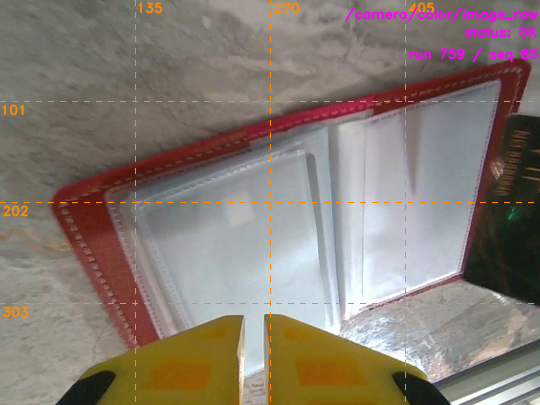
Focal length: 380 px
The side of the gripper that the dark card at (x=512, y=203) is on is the right.
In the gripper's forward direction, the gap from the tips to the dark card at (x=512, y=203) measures 6.4 cm.
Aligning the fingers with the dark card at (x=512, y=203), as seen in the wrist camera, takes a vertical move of 0.5 cm up.
